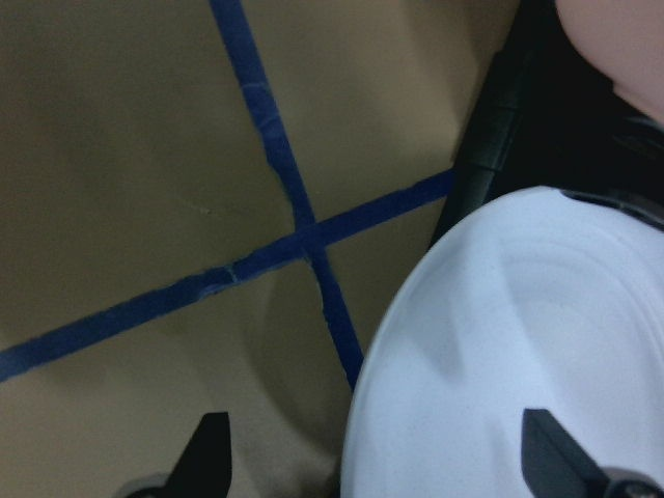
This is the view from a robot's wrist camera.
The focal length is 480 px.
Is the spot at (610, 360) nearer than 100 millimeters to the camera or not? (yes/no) no
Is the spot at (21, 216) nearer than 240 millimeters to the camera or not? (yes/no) yes
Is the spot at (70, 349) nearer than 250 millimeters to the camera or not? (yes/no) yes
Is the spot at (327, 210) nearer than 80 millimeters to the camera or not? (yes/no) no
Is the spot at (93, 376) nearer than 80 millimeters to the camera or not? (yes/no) no
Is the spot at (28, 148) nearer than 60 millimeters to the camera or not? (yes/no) no
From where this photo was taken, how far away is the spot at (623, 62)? ~168 millimeters
